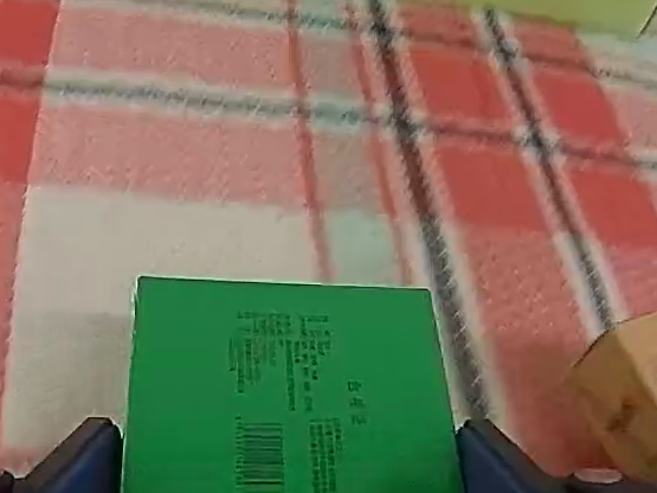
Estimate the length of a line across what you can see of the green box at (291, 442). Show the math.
Real span ≈ 5.3 cm
Edge pixels: (122, 435), (455, 449)
Span in the image = sqrt((455 - 122)^2 + (449 - 435)^2) = 333 px
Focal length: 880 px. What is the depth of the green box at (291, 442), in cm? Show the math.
Distance = focal length * real span / span in the image = 880 * 5.3 / 333 = 14.0 cm
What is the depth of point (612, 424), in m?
0.19
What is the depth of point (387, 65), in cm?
29.6
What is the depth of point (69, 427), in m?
0.18
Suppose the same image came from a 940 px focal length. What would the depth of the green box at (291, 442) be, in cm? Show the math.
Distance = focal length * real span / span in the image = 940 * 5.3 / 333 = 15.0 cm
